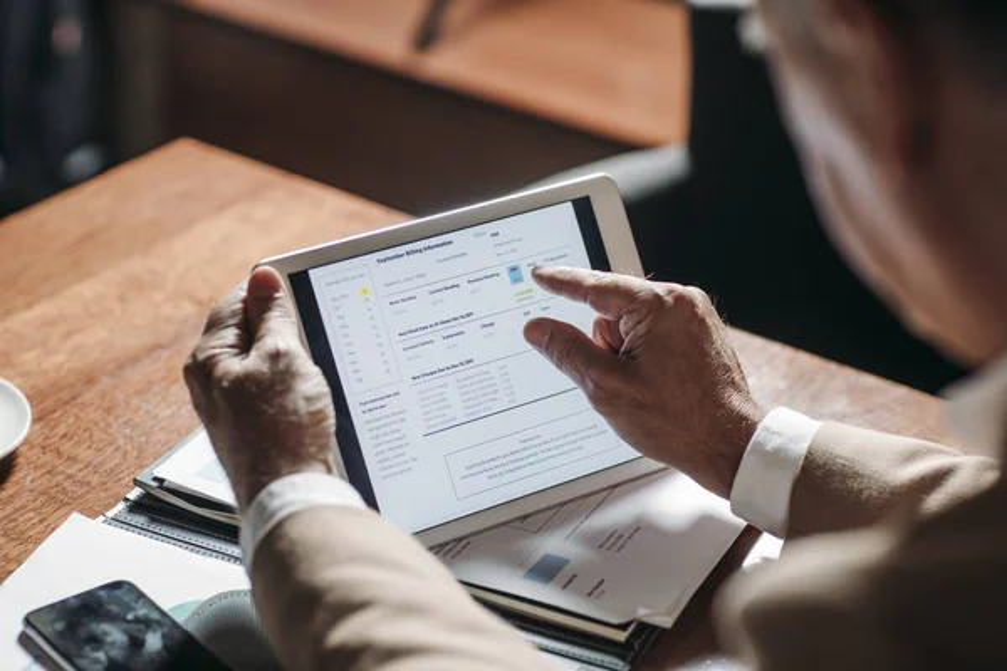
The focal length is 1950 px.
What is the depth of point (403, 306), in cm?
103.2
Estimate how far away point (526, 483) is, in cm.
104.3
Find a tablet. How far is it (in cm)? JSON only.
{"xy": [464, 358], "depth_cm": 104.1}
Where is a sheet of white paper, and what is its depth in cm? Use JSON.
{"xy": [606, 552], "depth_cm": 101.4}
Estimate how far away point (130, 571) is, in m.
0.997
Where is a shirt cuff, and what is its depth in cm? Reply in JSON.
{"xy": [772, 470], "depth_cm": 102.4}
